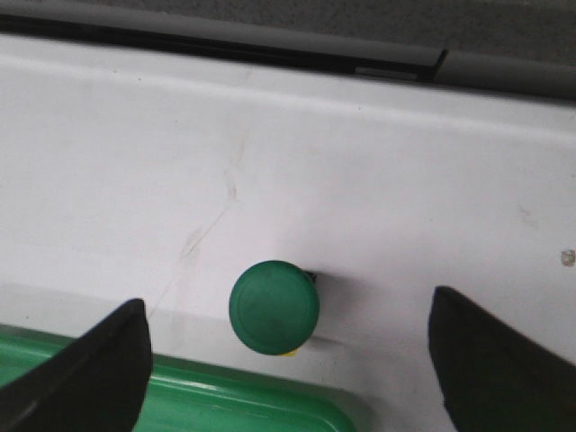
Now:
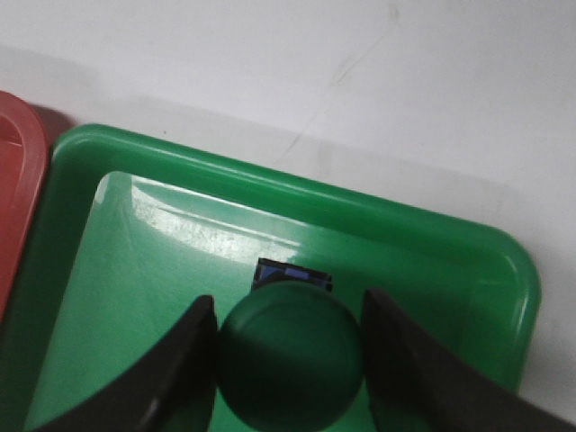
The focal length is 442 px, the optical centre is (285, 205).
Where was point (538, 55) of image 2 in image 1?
[356, 220]
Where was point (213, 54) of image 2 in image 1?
[72, 238]
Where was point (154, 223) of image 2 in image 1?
hidden
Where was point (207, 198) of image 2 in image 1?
hidden
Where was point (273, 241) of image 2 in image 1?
hidden
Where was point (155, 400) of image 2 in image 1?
on the gripper
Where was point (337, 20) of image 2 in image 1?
[183, 199]
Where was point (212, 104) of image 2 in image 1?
[72, 286]
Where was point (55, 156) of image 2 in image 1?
out of view
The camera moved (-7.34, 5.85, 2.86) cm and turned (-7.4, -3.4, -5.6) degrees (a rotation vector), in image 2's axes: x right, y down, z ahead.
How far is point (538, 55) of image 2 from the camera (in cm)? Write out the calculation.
Same point in image 1: (356, 220)
Lens distortion: small
With the camera's turn undone = (356, 220) rotated by (7.4, 3.4, 5.6) degrees = (384, 171)
Disparity in x = 384 - 538 = -154 px
Pixels from centre = 384 - 285 = 99 px
Depth = (focal length · move right - pixels from centre · move ahead) / disparity = (442 · (-7.34) - 99 · 2.86) / (-154) = (-3244.28 - 283.14) / (-154) = -3527.42 / (-154) = 22.9 cm
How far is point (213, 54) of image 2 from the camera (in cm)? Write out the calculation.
Same point in image 1: (72, 238)
Lens distortion: small
With the camera's turn undone = (72, 238) rotated by (7.4, 3.4, 5.6) degrees = (104, 162)
Disparity in x = 104 - 213 = -109 px
Pixels from centre = 104 - 285 = -181 px
Depth = (focal length · move right - pixels from centre · move ahead) / disparity = (442 · (-7.34) - (-181) · 2.86) / (-109) = (-3244.28 - (-517.66)) / (-109) = -2726.62 / (-109) = 25.0 cm
